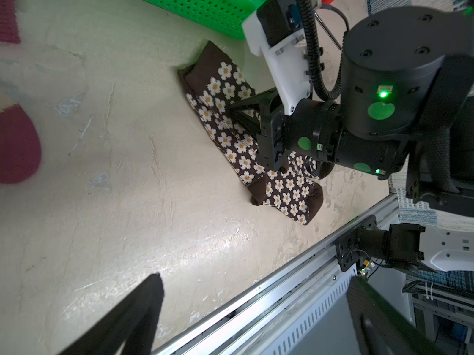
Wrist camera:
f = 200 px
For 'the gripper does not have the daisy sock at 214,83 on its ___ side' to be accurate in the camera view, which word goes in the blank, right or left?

right

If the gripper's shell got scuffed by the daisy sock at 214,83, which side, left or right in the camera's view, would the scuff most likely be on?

left

